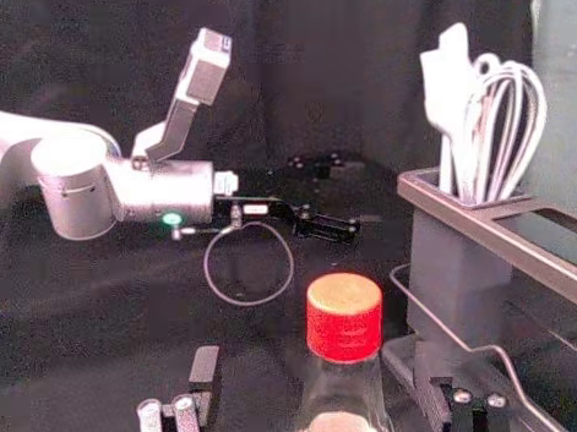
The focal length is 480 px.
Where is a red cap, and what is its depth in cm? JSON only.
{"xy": [343, 300], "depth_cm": 18.1}
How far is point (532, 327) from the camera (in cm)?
43.6
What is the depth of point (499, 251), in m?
0.255
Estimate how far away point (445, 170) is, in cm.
33.3
